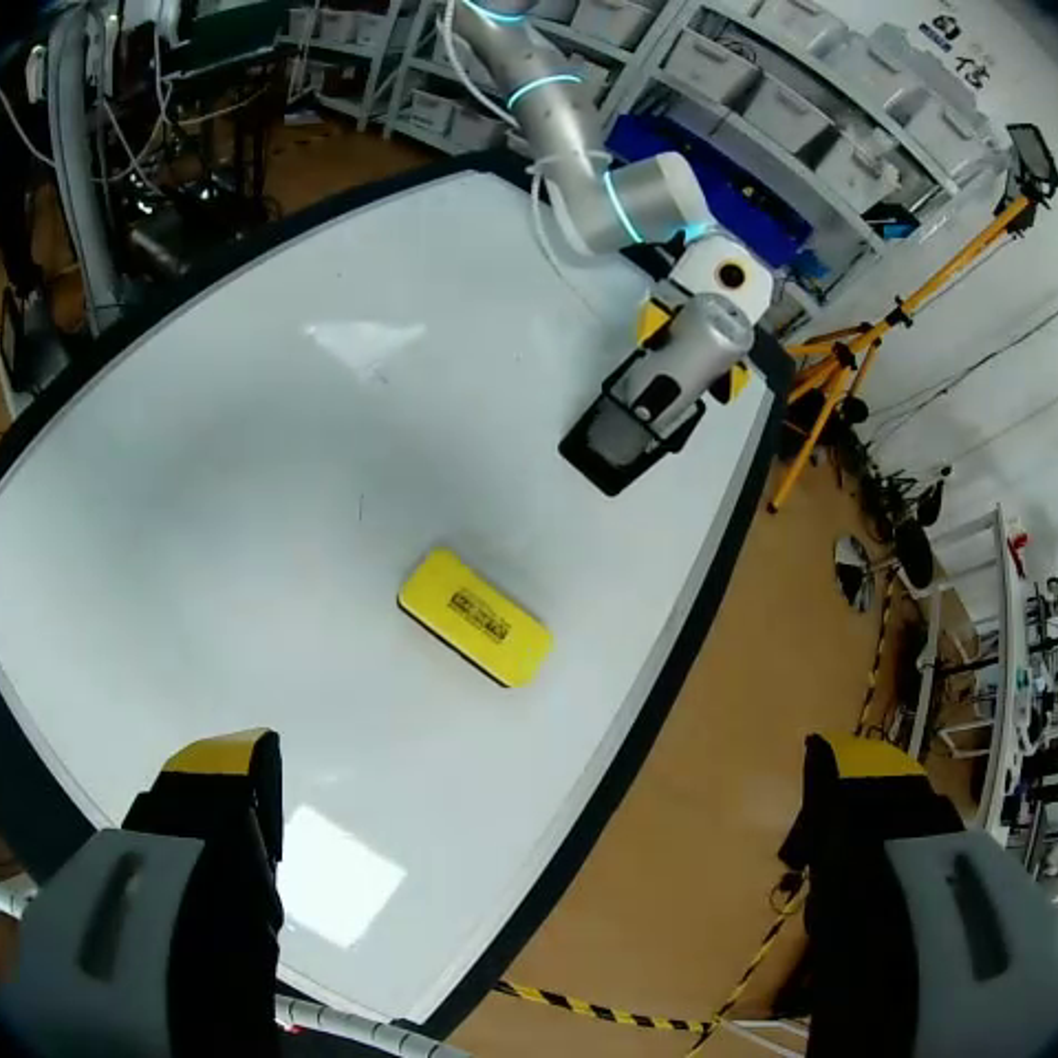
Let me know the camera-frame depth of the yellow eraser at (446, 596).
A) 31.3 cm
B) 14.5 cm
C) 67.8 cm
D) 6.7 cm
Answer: A) 31.3 cm
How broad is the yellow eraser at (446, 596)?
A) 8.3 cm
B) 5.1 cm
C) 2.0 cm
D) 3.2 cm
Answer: B) 5.1 cm
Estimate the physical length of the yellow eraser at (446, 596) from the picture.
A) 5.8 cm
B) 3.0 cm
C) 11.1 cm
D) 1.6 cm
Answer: C) 11.1 cm
